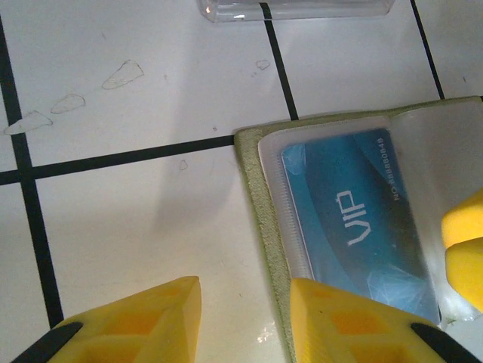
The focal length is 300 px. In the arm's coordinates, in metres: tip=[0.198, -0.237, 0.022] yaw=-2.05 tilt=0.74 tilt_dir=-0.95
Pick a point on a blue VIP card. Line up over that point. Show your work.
Blue VIP card: pixel (358, 228)
Where the gripper would land: (228, 285)
Gap right in the image ≈ 0.050 m
Gap up in the image ≈ 0.020 m
Image right, in the arm's axes = (cos(yaw), sin(yaw)) = (cos(-2.05), sin(-2.05)) = (-0.461, -0.887)
Image up, in the arm's axes = (-sin(yaw), cos(yaw)) = (0.887, -0.461)
Move = gap right · image right + gap up · image up = 0.050 · (-0.461, -0.887) + 0.020 · (0.887, -0.461) = (-0.005, -0.054) m
New position = tip + move = (0.198, -0.237) + (-0.005, -0.054) = (0.193, -0.291) m
Distance to move = √((-0.005)² + (-0.054)²) = 0.054 m
Already lined up (within 0.02 m)? 0.054 ≥ 0.02, so no
